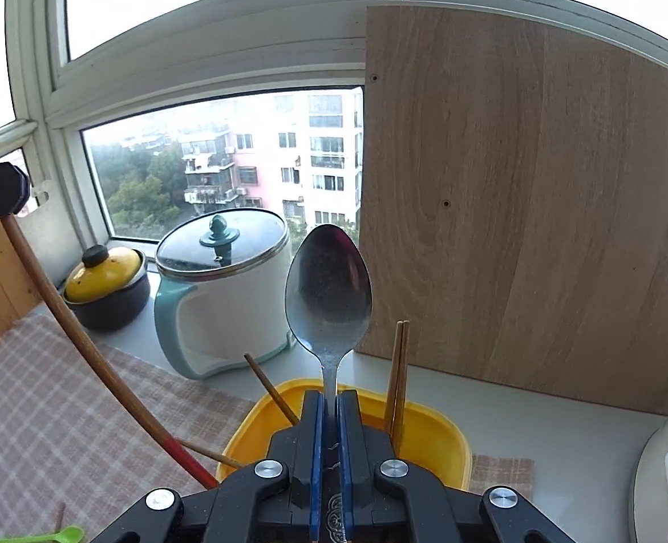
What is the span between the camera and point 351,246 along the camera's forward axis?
0.137m

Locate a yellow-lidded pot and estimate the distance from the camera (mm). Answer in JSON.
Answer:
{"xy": [109, 295], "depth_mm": 453}

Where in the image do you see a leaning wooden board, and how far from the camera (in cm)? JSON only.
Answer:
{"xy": [537, 215], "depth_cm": 30.4}

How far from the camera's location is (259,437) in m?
0.216

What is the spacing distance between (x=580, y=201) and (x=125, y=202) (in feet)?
2.658

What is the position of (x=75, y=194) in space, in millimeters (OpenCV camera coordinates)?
(-585, -193, 631)

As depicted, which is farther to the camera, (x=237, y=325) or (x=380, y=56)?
(x=237, y=325)

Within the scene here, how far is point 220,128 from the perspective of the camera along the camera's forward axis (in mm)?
513

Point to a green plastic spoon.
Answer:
(38, 541)

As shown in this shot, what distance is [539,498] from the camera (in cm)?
25.5

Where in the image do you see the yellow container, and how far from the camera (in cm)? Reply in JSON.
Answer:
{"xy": [443, 432], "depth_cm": 20.2}

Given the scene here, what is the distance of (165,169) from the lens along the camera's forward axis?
1.939 feet

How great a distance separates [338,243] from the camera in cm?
13.5

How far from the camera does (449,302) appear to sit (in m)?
0.376

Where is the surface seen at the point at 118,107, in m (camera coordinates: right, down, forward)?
(-0.373, -0.300, 0.485)

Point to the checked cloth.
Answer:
(24, 415)

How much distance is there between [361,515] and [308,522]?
0.040 feet

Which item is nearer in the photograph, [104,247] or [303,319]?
[303,319]

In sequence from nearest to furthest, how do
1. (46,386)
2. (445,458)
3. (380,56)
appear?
(445,458) → (380,56) → (46,386)

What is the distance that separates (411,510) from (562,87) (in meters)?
0.353

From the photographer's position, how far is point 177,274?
0.349 metres

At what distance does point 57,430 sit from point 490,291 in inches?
22.43

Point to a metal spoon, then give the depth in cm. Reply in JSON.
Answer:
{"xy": [329, 295], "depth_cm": 13.2}
